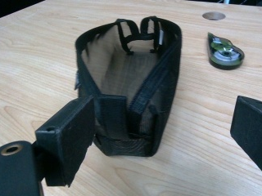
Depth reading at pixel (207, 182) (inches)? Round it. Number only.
6
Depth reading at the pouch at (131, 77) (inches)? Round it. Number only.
10
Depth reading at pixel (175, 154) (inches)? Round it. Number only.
7
